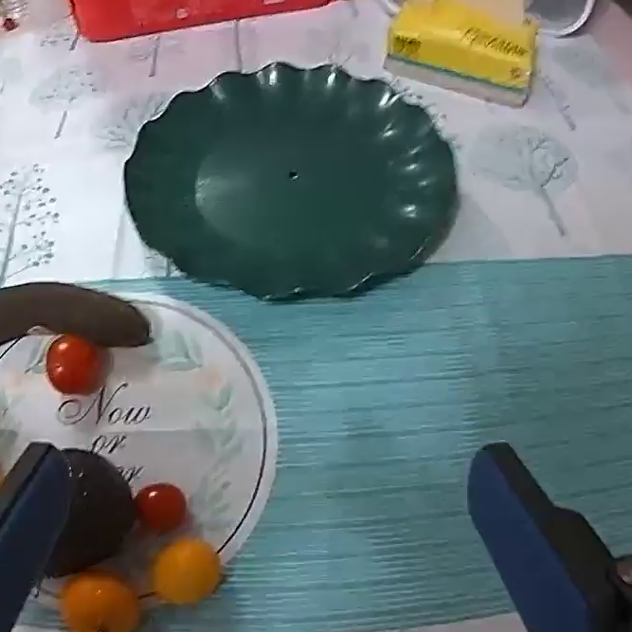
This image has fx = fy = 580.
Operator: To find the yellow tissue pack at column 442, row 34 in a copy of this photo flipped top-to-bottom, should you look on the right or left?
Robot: Right.
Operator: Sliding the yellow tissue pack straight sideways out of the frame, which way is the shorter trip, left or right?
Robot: Right.
